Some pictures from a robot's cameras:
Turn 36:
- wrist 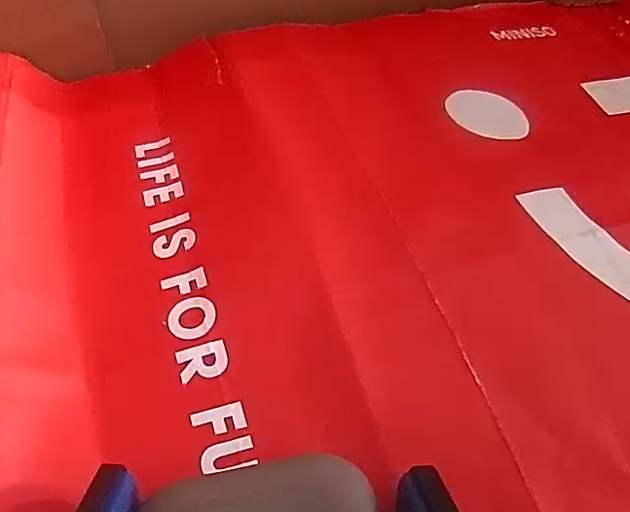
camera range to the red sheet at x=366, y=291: 6.1 in
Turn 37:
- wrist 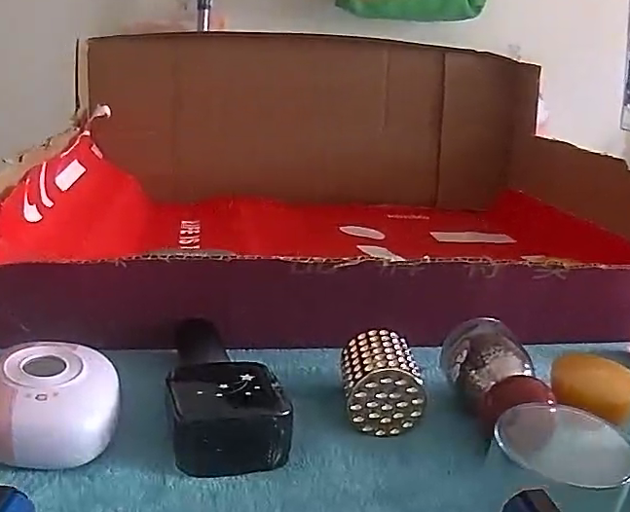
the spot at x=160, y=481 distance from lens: 6.0 in
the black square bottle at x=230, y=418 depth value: 6.2 in
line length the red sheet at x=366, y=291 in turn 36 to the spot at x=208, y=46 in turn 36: 5.2 in
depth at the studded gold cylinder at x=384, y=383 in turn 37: 7.1 in
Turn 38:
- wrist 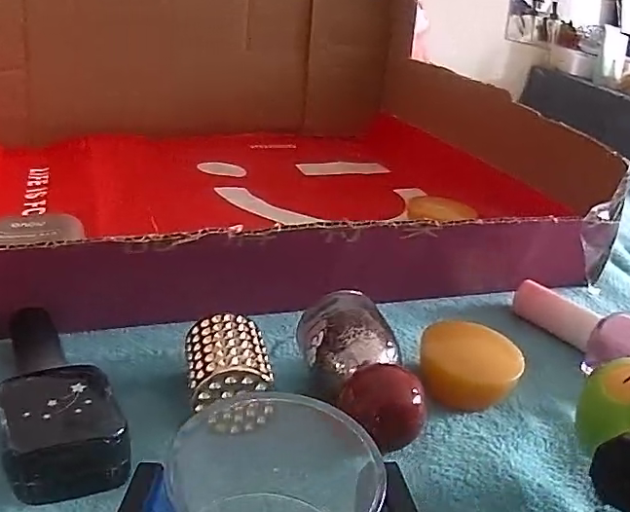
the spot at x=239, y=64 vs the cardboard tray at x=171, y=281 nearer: The cardboard tray at x=171, y=281
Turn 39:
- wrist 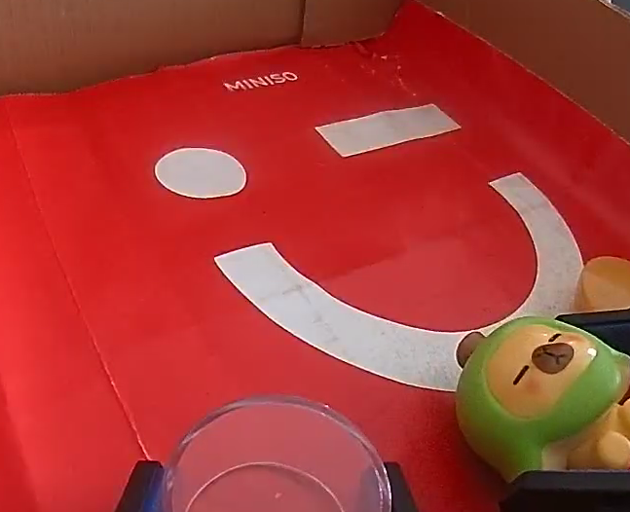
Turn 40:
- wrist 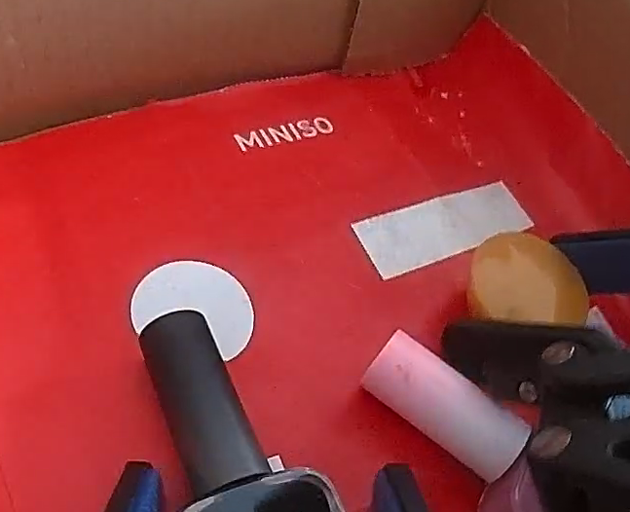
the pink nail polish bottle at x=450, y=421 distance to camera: 5.2 in
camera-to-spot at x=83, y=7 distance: 5.9 in
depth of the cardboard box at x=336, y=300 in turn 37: 9.0 in
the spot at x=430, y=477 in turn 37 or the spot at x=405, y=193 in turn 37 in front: The spot at x=430, y=477 in turn 37
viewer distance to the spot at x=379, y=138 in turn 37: 19.0 in
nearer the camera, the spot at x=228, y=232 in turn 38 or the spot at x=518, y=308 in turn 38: The spot at x=228, y=232 in turn 38
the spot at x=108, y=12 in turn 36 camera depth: 8.4 in
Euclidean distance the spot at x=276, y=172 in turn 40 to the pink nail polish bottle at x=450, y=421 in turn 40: 3.7 in
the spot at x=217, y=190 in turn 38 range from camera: 13.4 in
